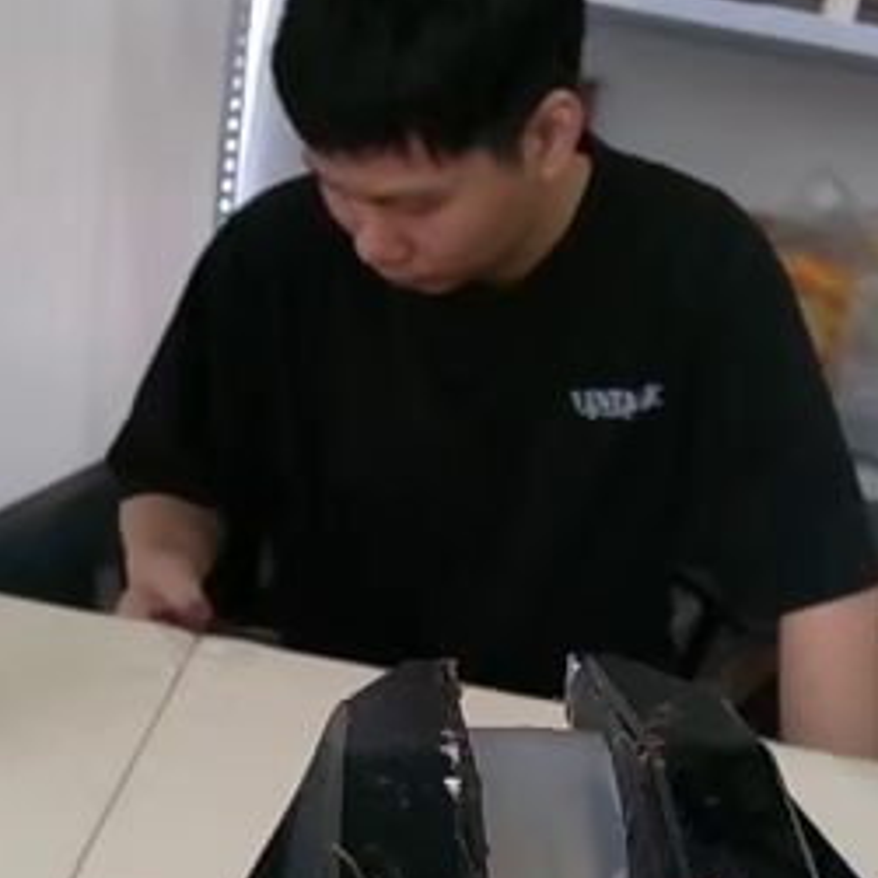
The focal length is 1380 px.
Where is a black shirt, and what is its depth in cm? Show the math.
Pixel: (480, 473)
Edge pixels: (183, 499), (806, 338)
Size in pixels = sqrt((806 - 183)^2 + (499 - 338)^2) = 643 px
Actual size: about 47.9 cm
Distance from the camera = focal length * actual size / size in pixels = 1380 * 47.9 / 643 = 102.8 cm
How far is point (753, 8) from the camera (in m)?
1.407
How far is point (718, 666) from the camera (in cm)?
134.3
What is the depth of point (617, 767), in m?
0.085
